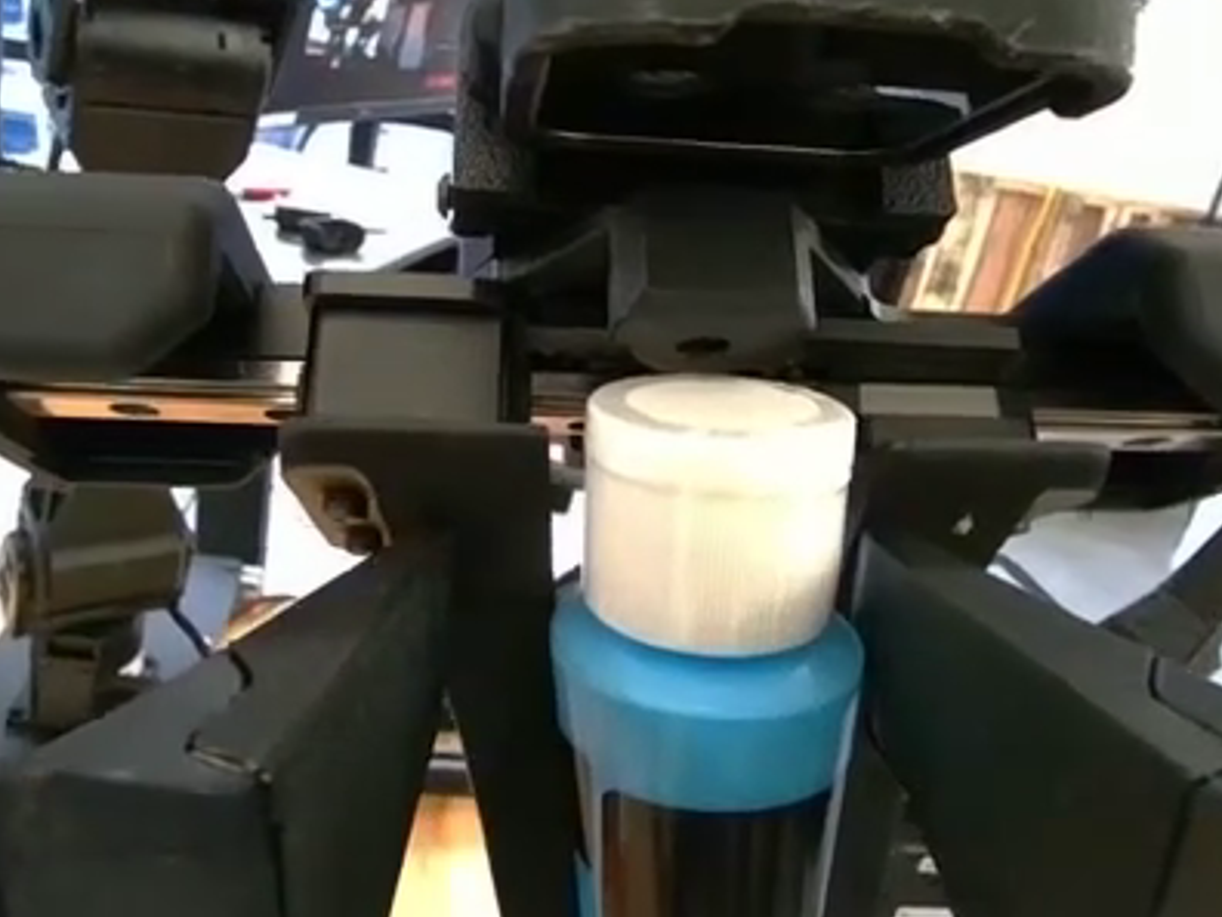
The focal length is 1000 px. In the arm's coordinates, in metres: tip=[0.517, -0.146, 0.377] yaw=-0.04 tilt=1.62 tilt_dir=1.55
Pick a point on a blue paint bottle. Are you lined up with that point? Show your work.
Blue paint bottle: at (714, 711)
Going straight down, the gripper lands at: (651, 569)
Error right in the image ≈ 0.004 m
Error up in the image ≈ -0.024 m
Image right, in the arm's axes = (cos(yaw), sin(yaw)) = (cos(-0.04), sin(-0.04)) = (0.999, -0.040)
Image up, in the arm's axes = (-sin(yaw), cos(yaw)) = (0.040, 0.999)
Move = error right * image right + error up * image up = 0.004 * (0.999, -0.040) + (-0.024) * (0.040, 0.999) = (0.003, -0.024) m
Goal = tip + move = (0.517, -0.146) + (0.003, -0.024) = (0.520, -0.170) m
Distance to move = sqrt(0.003^2 + (-0.024)^2) = 0.024 m
Lined up (within 0.02 m)? 0.024 >= 0.02, so no
